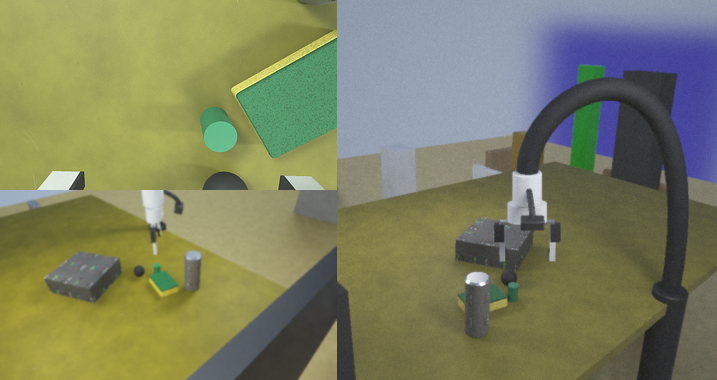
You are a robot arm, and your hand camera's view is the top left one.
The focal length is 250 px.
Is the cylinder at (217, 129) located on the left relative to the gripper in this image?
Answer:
nope
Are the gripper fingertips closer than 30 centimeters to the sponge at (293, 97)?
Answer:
yep
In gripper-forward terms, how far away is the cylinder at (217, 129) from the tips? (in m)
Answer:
0.068 meters
